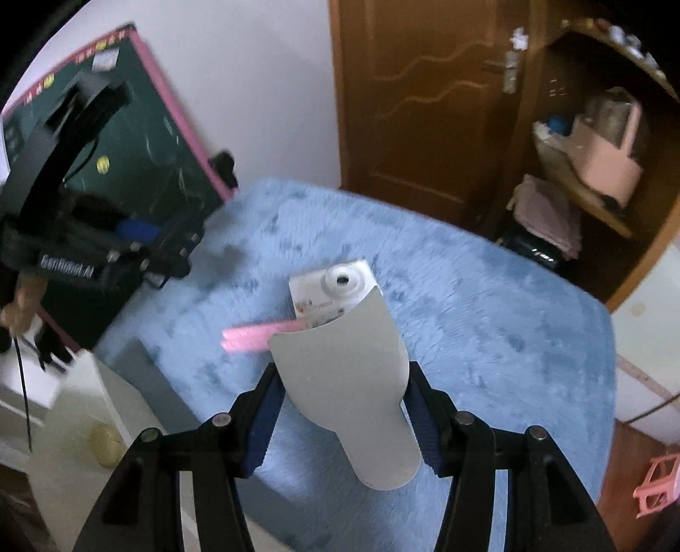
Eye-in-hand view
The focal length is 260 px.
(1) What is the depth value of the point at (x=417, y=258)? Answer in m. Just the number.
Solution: 0.303
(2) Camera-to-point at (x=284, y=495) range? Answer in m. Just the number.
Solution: 0.167
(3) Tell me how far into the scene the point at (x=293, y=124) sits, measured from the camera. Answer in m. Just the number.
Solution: 0.899
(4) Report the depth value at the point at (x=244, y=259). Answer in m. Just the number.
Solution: 0.319
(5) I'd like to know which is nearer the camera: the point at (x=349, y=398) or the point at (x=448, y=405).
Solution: point at (x=448, y=405)
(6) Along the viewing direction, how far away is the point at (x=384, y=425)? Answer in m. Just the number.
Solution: 0.106
